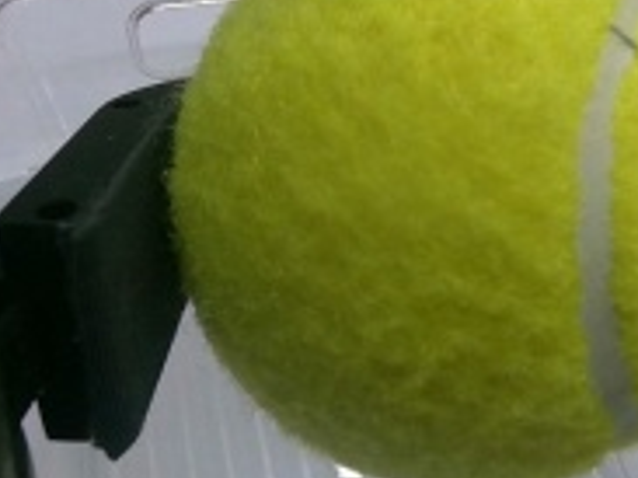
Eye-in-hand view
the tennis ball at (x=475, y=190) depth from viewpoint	6.5 centimeters.
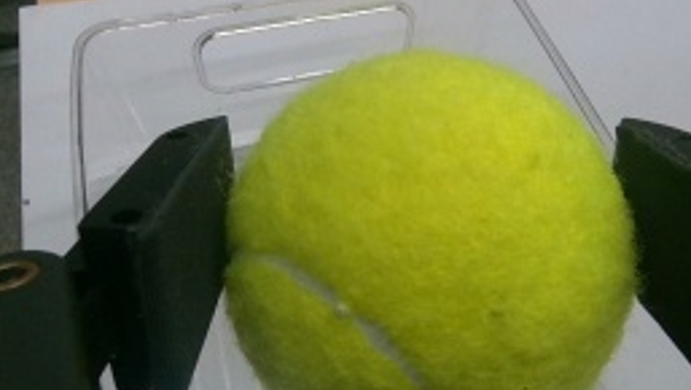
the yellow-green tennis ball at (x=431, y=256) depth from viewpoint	8.1 centimeters.
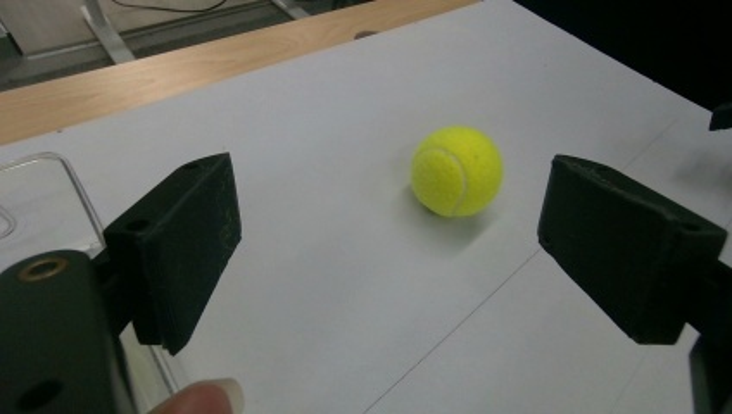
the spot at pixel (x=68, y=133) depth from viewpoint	29.2 centimeters.
